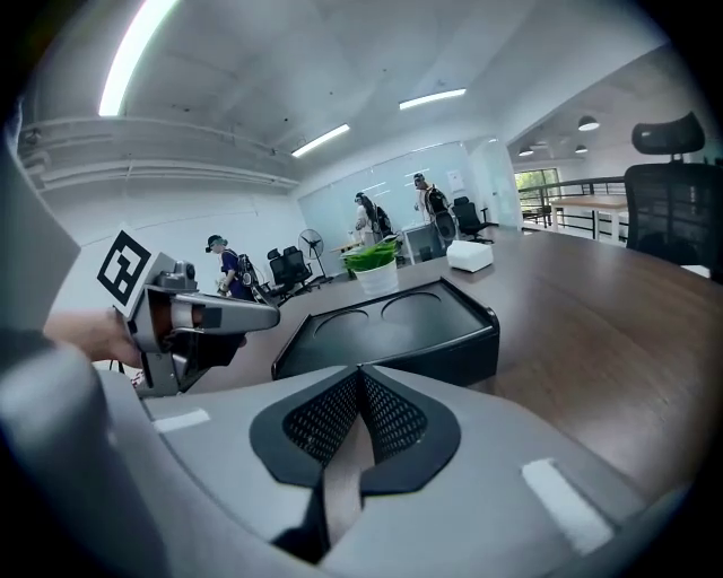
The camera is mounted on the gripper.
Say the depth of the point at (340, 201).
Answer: 388 cm.
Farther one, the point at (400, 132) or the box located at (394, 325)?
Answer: The point at (400, 132).
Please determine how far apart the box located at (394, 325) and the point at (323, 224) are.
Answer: 439 cm.
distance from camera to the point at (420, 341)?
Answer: 16 cm.
